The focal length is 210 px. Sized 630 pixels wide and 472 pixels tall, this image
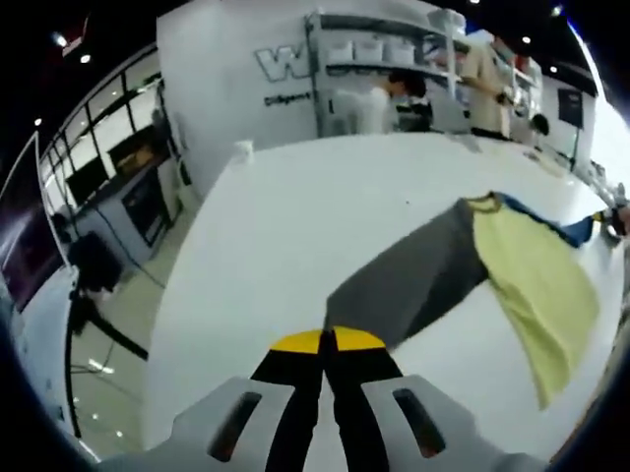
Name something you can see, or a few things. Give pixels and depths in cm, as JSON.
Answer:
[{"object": "white table", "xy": [295, 216], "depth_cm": 40.9}]

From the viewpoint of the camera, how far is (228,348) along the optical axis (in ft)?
0.698

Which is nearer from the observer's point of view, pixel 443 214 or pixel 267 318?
pixel 267 318

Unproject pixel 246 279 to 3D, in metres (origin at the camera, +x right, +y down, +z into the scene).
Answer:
(-0.110, 0.065, 0.297)

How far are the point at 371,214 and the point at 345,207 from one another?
2.25 inches

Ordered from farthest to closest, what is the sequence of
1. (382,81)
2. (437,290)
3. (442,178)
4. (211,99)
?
(382,81) > (211,99) > (442,178) > (437,290)

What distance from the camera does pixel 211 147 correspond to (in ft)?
6.755

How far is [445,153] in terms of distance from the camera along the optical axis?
25.50 inches

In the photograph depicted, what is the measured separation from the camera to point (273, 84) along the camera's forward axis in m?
1.903

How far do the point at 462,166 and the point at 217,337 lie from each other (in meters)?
0.779

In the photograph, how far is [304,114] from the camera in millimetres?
2203

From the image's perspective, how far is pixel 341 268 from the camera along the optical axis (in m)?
0.297

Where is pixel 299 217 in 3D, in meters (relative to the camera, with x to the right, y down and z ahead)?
(-0.039, -0.036, 0.405)

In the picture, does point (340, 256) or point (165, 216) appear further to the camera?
point (165, 216)

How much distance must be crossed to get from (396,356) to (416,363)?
2.6 cm

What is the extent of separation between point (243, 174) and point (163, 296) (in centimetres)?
46.7

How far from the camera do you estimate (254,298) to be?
0.271 meters

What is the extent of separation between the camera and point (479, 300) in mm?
218
